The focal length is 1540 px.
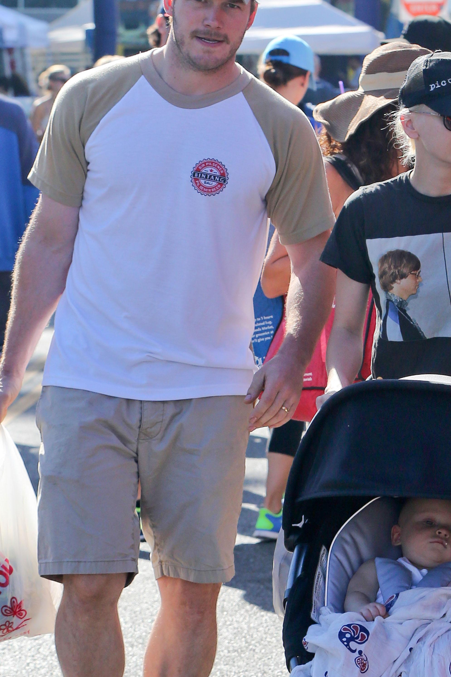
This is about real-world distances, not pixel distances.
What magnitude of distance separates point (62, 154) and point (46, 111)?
12.1 meters

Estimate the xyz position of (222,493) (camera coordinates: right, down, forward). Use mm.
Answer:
(-9, 408, 4054)

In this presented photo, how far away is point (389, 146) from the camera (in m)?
5.16

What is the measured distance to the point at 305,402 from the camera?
238 inches

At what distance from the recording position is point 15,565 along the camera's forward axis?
4.23 meters

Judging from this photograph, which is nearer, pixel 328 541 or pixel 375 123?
pixel 328 541

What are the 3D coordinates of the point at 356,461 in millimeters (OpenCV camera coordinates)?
(294, 276, 3456)

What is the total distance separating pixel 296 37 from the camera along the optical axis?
25.5ft

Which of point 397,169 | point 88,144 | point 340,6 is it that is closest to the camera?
point 88,144

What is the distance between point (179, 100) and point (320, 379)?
2.18m

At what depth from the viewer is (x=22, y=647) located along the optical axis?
580cm

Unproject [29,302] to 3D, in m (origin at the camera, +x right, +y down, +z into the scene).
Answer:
(-0.52, -0.10, 4.14)

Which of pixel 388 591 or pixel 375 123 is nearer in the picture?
pixel 388 591

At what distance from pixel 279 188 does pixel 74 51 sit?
2850 centimetres

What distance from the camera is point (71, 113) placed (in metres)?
4.02

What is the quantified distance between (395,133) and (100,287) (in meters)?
1.39

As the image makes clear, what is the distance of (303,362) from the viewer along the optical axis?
4005mm

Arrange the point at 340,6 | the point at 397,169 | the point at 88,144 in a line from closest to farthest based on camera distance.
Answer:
the point at 88,144
the point at 397,169
the point at 340,6

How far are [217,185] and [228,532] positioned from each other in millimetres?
908

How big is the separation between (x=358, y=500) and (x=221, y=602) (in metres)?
2.83

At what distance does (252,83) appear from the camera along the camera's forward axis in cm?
412

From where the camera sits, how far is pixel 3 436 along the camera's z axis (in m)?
4.36

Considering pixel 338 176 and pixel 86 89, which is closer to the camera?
pixel 86 89
